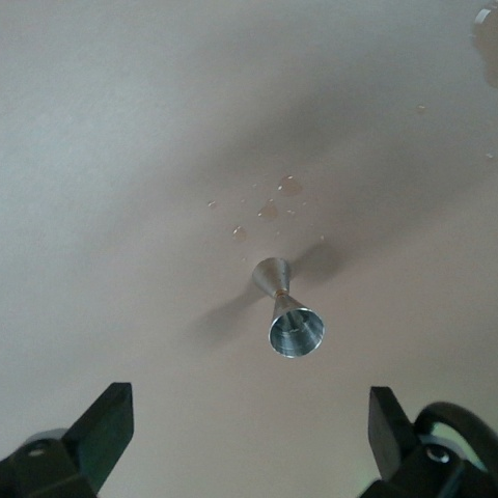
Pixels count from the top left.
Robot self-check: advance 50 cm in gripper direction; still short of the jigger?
No
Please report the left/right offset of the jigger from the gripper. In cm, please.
2.9 cm right
